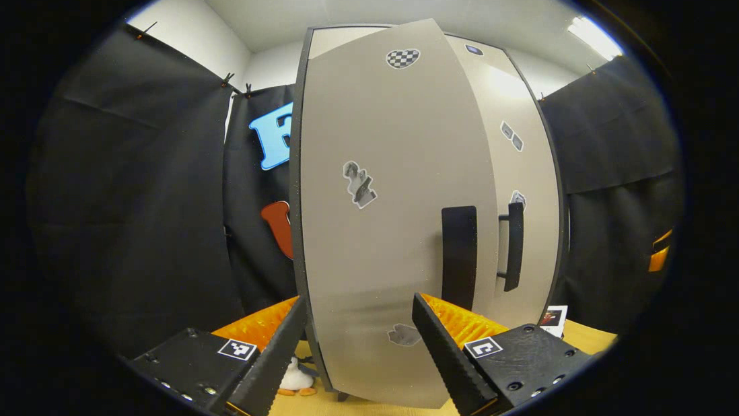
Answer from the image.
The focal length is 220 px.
The point at (189, 197) has a depth from the camera of 0.600 metres.
The z-distance from the camera to the point at (272, 58) is 1.169 metres.
The range from the camera to the point at (224, 97) is 0.722 metres.
In camera coordinates, the point at (210, 224) has a depth of 0.716 metres.
distance from the point at (189, 197) to the point at (196, 170) is roughly 0.124 metres
The image puts the point at (196, 170) at a depth of 0.631 metres.
